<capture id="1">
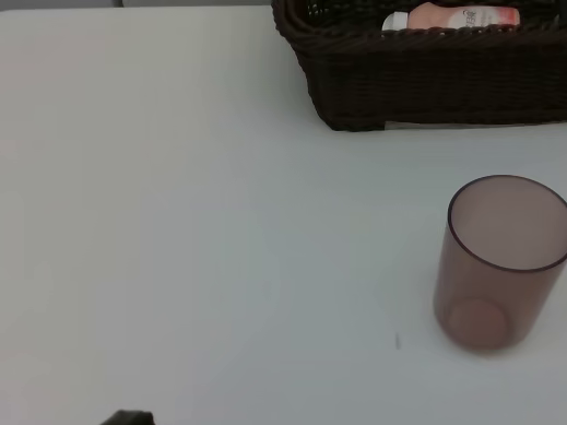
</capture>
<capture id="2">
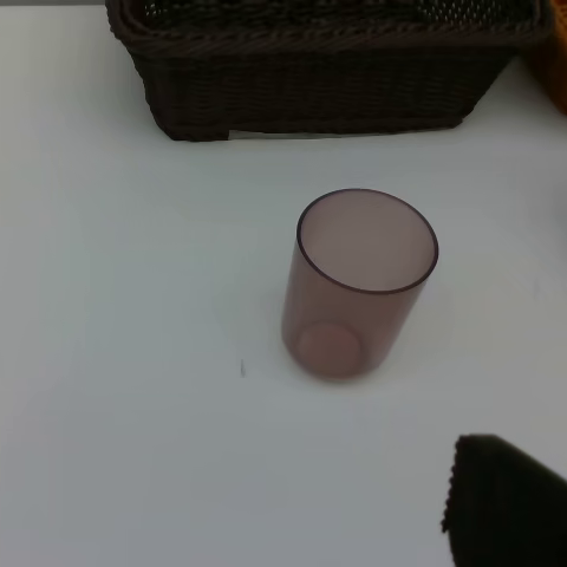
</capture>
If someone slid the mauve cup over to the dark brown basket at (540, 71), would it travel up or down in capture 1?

Up

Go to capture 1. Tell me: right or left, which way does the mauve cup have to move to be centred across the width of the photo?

Left

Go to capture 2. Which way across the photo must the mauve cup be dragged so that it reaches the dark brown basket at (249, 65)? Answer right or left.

Left

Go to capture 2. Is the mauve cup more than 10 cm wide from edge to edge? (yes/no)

No

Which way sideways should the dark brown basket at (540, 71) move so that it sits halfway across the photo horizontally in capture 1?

Left

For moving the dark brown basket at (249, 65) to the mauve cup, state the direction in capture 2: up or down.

Down

